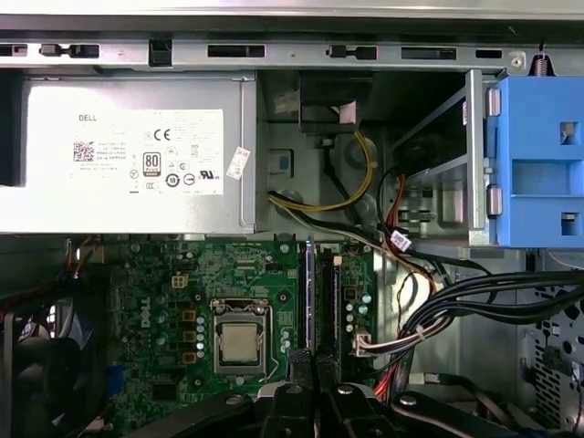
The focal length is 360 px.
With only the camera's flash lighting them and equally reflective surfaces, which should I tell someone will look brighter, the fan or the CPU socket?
the fan
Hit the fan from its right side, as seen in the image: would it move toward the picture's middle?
no
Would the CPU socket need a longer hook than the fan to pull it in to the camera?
yes
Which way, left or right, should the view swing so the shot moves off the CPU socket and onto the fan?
left
